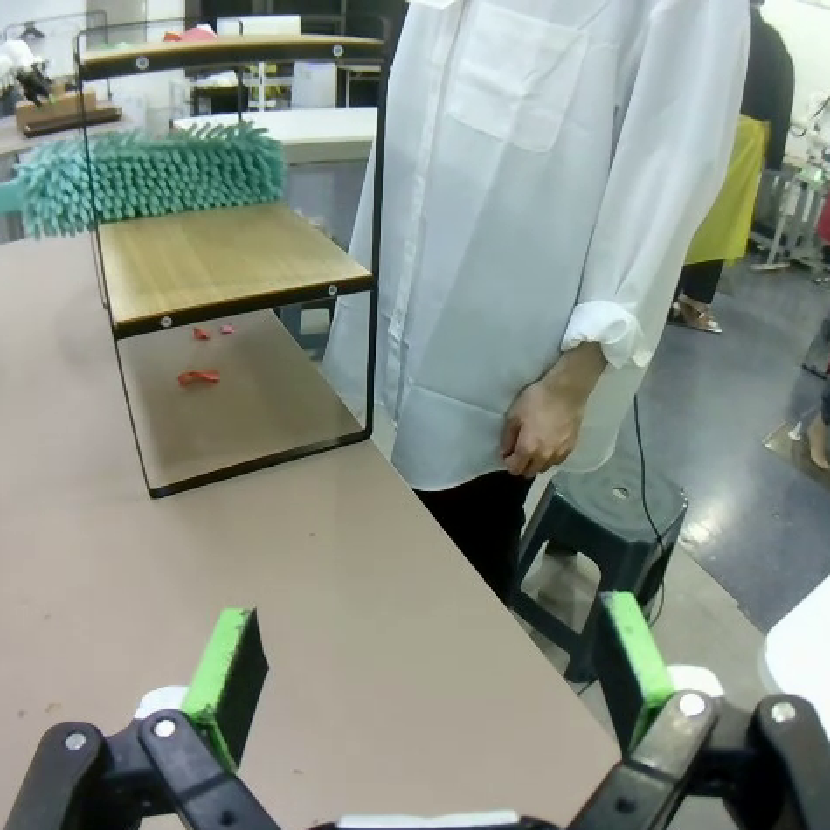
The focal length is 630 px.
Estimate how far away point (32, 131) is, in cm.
184.5
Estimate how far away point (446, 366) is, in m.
0.73
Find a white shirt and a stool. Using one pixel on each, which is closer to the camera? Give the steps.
White shirt: pixel (563, 130), depth ≈ 54.3 cm
Stool: pixel (589, 514), depth ≈ 122.3 cm
Depths: 54.3 < 122.3
Answer: white shirt
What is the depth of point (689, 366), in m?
2.60
